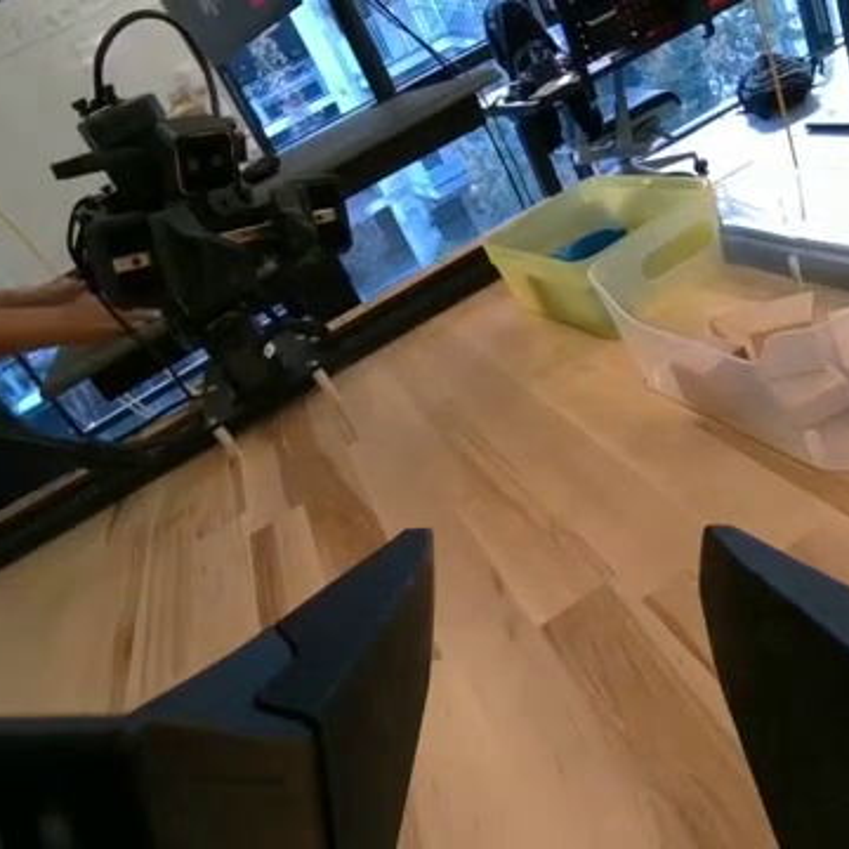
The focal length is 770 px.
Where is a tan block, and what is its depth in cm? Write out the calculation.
Position in the image: (744, 326)
Endpoints: (726, 339), (811, 310)
Apparent span = √((811 − 726)² + (339 − 310)²) = 90 px
True span ≈ 5.2 cm
Depth = focal length × true span / apparent span = 770 × 5.2 / 90 = 44.5 cm
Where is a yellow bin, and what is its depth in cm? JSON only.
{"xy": [614, 201], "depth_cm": 67.8}
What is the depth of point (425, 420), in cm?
57.9
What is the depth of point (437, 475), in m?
0.50
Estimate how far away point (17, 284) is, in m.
2.87
